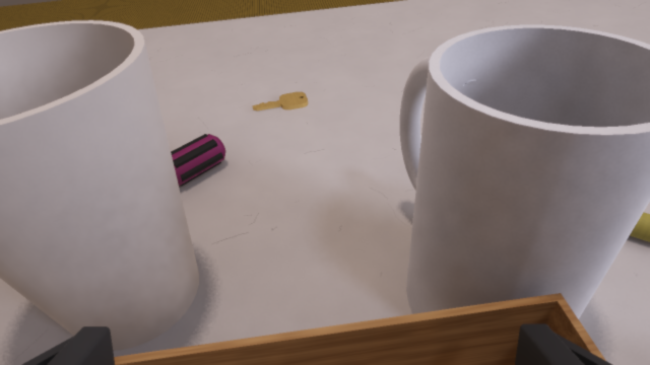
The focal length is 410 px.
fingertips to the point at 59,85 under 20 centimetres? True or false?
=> True.
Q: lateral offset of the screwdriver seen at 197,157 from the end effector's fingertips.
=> Left by 7.3 centimetres.
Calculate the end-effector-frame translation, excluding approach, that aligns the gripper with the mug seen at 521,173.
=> Right by 5.0 centimetres, up by 4.2 centimetres.
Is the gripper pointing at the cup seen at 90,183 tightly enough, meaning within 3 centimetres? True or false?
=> False.
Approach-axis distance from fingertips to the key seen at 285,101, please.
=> ~24.5 centimetres.
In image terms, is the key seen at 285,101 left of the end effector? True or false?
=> True.
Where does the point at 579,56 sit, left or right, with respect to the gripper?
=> Right.
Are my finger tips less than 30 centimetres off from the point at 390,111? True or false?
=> True.
